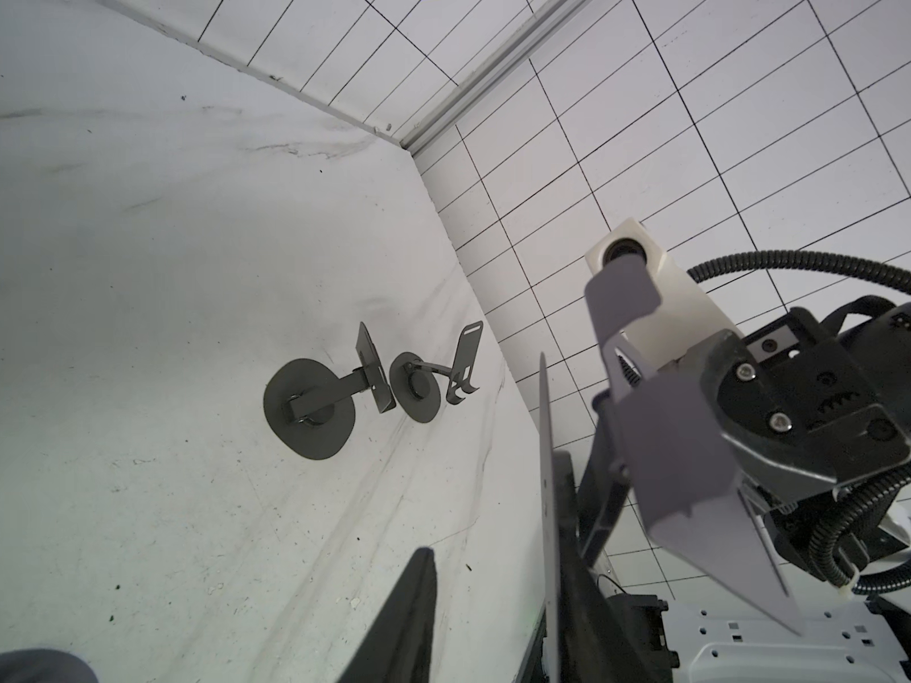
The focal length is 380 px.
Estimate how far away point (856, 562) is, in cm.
21.8
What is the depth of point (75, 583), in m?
0.19
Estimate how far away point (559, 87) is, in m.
0.64
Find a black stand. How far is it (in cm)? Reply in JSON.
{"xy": [306, 399], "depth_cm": 31.4}
